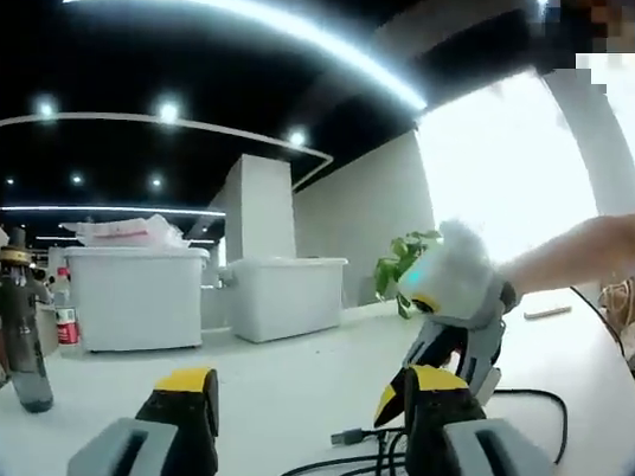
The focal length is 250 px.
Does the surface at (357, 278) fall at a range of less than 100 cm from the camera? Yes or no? no
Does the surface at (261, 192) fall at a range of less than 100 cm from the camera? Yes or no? no
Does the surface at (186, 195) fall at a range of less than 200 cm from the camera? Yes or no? no
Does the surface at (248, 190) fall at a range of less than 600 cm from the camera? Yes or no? yes
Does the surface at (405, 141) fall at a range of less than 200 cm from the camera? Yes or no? no
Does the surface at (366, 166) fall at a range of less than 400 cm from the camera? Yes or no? yes
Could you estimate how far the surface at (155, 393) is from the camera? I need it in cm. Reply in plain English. Looking through the camera, the surface at (155, 393) is about 6 cm away.
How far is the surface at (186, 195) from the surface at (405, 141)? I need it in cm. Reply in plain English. The surface at (186, 195) and the surface at (405, 141) sit about 382 cm from each other.
